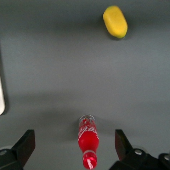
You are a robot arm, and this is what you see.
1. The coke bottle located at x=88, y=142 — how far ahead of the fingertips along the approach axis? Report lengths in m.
0.134
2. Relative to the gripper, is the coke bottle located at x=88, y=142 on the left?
No
